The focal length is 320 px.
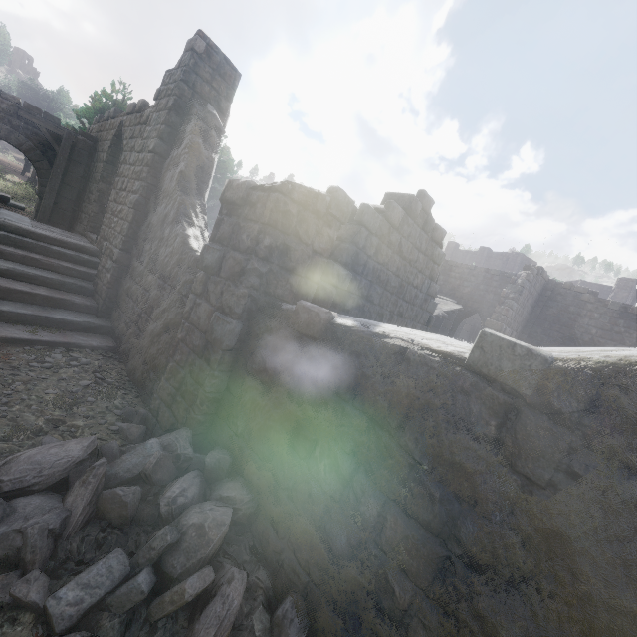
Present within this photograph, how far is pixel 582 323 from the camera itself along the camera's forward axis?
17.6 metres

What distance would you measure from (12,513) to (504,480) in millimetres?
4525

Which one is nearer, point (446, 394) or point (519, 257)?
point (446, 394)

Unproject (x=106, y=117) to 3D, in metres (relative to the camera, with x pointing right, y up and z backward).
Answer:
(-8.20, 7.78, -12.35)

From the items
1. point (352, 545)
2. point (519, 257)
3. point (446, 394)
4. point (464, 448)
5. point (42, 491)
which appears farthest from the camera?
point (519, 257)

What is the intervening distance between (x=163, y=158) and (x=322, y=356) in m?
7.29

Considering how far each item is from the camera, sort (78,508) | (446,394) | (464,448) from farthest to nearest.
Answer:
1. (78,508)
2. (446,394)
3. (464,448)

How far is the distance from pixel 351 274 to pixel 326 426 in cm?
352

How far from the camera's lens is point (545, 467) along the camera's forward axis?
2248 mm

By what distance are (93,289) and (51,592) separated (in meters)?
7.75

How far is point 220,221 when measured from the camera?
4.88 metres

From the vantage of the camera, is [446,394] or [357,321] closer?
[446,394]

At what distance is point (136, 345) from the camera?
6789 millimetres

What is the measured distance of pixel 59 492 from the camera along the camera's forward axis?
11.8 feet

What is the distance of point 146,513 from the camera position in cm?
359

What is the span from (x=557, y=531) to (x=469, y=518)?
563 mm

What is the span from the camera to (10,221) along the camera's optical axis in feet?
29.9

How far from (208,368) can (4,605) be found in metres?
2.71

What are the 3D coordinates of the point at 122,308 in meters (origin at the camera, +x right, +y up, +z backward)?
(-4.88, 0.26, -7.95)

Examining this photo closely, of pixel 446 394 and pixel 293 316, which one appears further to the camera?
pixel 293 316

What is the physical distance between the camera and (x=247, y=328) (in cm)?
449

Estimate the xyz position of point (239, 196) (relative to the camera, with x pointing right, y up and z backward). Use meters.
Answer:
(-1.14, 1.75, -4.57)

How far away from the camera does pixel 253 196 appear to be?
441cm
